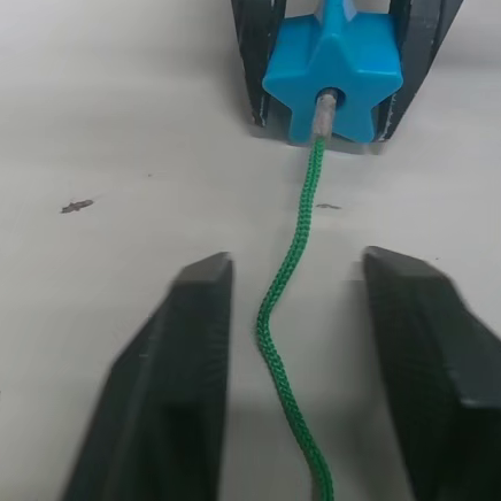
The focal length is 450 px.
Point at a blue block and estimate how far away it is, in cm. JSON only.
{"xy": [341, 47], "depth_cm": 10.1}
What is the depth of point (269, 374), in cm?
9.2
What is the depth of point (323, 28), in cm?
10.3
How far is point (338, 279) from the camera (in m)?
0.104
